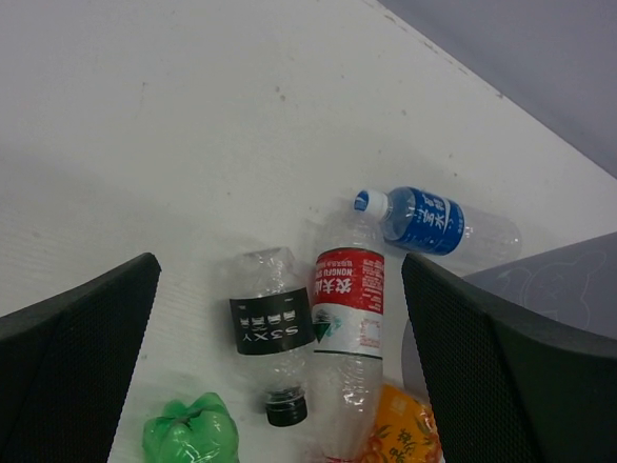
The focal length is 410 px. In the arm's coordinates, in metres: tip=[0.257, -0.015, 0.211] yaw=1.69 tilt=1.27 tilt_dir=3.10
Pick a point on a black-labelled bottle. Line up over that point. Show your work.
Black-labelled bottle: pixel (271, 309)
Where the gripper would land: (159, 332)
Gap right in the picture ≈ 0.066 m
Gap up in the picture ≈ 0.015 m
Picture right, in the arm's axes = (cos(yaw), sin(yaw)) = (cos(1.69), sin(1.69)) = (-0.119, 0.993)
Picture up, in the arm's axes = (-sin(yaw), cos(yaw)) = (-0.993, -0.119)
Move = gap right × picture right + gap up × picture up = 0.066 × (-0.119, 0.993) + 0.015 × (-0.993, -0.119) = (-0.023, 0.064) m
New position = tip + move = (0.257, -0.015) + (-0.023, 0.064) = (0.234, 0.049) m
Distance to move = √((-0.023)² + 0.064²) = 0.068 m
Already lined up (within 0.02 m)? 0.068 ≥ 0.02, so no
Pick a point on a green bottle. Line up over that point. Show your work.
Green bottle: pixel (198, 431)
Where the gripper would land: (159, 332)
Gap right in the picture ≈ 0.021 m
Gap up in the picture ≈ -0.064 m
Picture right, in the arm's axes = (cos(yaw), sin(yaw)) = (cos(1.69), sin(1.69)) = (-0.119, 0.993)
Picture up, in the arm's axes = (-sin(yaw), cos(yaw)) = (-0.993, -0.119)
Move = gap right × picture right + gap up × picture up = 0.021 × (-0.119, 0.993) + (-0.064) × (-0.993, -0.119) = (0.061, 0.028) m
New position = tip + move = (0.257, -0.015) + (0.061, 0.028) = (0.318, 0.013) m
Distance to move = √(0.061² + 0.028²) = 0.067 m
Already lined up (within 0.02 m)? 0.067 ≥ 0.02, so no
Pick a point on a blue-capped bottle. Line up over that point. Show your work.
Blue-capped bottle: pixel (422, 221)
Where the gripper would land: (159, 332)
Gap right in the picture ≈ 0.228 m
Gap up in the picture ≈ 0.114 m
Picture right, in the arm's axes = (cos(yaw), sin(yaw)) = (cos(1.69), sin(1.69)) = (-0.119, 0.993)
Picture up, in the arm's axes = (-sin(yaw), cos(yaw)) = (-0.993, -0.119)
Move = gap right × picture right + gap up × picture up = 0.228 × (-0.119, 0.993) + 0.114 × (-0.993, -0.119) = (-0.140, 0.213) m
New position = tip + move = (0.257, -0.015) + (-0.140, 0.213) = (0.117, 0.198) m
Distance to move = √((-0.140)² + 0.213²) = 0.255 m
Already lined up (within 0.02 m)? 0.255 ≥ 0.02, so no
